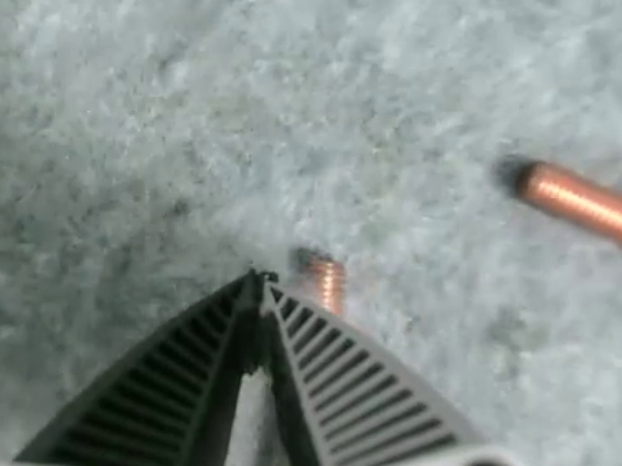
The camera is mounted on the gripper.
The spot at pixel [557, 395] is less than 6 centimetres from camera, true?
No
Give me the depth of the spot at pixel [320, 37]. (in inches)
5.1
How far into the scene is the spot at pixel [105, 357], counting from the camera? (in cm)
14.1
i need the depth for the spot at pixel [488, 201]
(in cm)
13.2
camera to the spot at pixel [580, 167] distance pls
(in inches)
5.1
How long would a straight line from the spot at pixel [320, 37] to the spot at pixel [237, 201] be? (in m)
0.040
